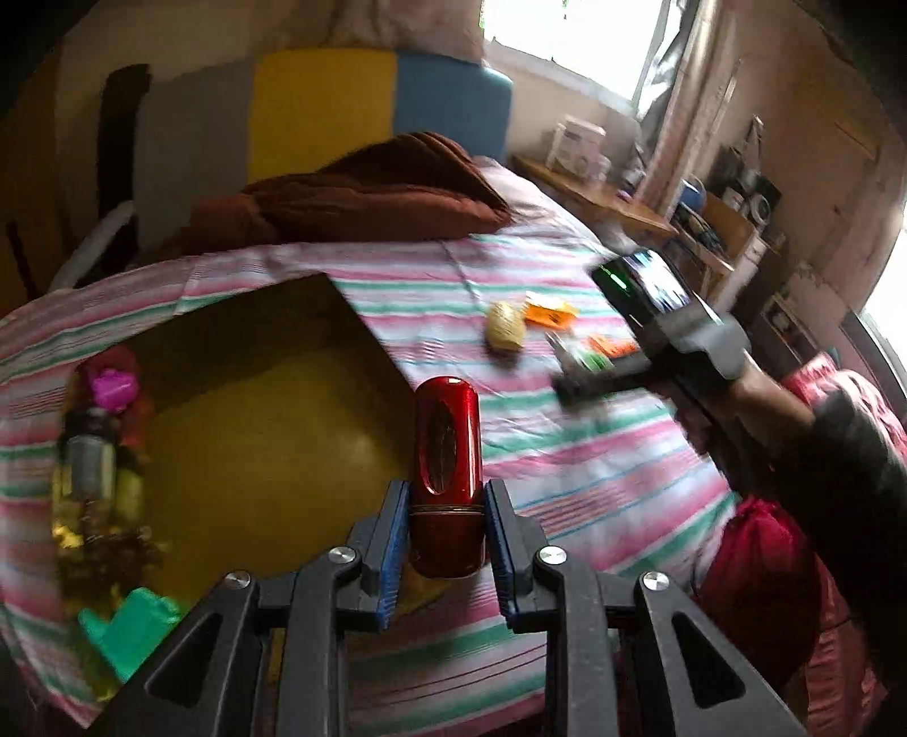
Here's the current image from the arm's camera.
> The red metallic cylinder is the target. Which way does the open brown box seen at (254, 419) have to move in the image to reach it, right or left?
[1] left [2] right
[2]
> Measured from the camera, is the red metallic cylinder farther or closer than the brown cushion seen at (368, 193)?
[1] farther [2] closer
[2]
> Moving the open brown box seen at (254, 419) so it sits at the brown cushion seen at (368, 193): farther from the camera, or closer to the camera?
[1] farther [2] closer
[1]
